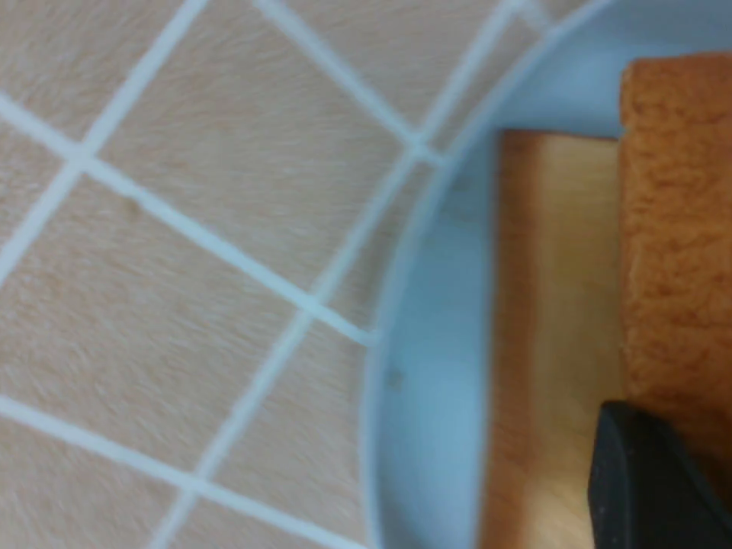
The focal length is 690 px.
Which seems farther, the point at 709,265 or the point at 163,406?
the point at 163,406

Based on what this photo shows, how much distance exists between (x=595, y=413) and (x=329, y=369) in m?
0.054

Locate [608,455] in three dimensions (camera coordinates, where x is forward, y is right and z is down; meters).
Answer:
(0.106, 0.038, 0.028)

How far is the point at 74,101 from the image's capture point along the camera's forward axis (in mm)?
114

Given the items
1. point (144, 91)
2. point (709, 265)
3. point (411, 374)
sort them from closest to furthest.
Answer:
point (709, 265)
point (144, 91)
point (411, 374)

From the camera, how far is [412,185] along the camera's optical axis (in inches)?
5.80

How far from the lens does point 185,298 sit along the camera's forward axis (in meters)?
0.128

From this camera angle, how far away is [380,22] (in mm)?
137

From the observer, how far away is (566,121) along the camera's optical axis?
158 mm

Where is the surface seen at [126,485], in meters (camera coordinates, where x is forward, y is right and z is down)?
(0.128, -0.043, 0.038)

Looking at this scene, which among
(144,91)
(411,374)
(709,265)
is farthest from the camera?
(411,374)

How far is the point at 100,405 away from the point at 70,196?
36mm

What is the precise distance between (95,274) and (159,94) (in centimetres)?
3.2

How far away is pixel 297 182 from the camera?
0.442 ft

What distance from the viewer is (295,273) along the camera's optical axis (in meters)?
0.137

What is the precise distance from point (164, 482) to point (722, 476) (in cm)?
9.7

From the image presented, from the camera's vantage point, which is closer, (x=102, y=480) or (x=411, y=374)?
(x=102, y=480)

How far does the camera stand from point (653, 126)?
0.092 m

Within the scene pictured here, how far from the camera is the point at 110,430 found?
0.412 feet

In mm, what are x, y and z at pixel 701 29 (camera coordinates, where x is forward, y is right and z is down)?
(171, 85, -62)

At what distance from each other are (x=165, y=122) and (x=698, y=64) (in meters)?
0.084

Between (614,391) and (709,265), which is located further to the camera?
(614,391)
